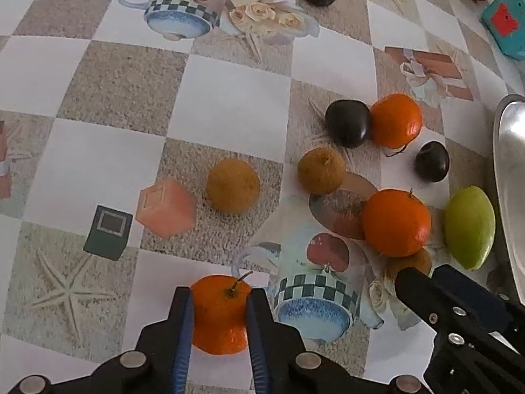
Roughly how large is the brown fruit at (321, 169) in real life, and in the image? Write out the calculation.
Real span ≈ 2.5 cm
Edges: (321, 146), (321, 194)
Span in pixels = 194 - 146 = 48 px
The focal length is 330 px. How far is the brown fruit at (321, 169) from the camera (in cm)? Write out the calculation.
Depth = focal length × real span / span in pixels = 330 × 2.5 / 48 = 17.2 cm
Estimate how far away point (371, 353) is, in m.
0.162
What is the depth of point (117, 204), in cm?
16.3
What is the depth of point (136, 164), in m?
0.169
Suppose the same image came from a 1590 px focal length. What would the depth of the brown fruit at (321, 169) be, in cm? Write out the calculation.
Depth = focal length × real span / span in pixels = 1590 × 2.5 / 48 = 82.8 cm
